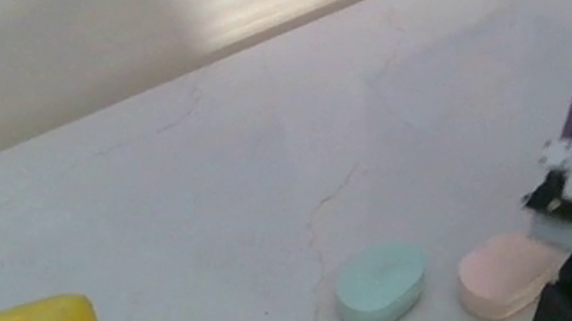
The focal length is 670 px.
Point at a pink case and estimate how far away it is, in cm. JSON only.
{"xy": [507, 276], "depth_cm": 39.3}
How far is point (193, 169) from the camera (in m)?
0.521
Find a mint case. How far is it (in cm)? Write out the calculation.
Location: (382, 288)
Opposite edges: (334, 287), (424, 287)
Size in pixels = 424 - 334 = 90 px
Real size ~ 5.3 cm
Distance from the camera = focal length * real size / size in pixels = 670 * 5.3 / 90 = 39.5 cm
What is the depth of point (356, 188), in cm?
49.5
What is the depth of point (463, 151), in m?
0.525
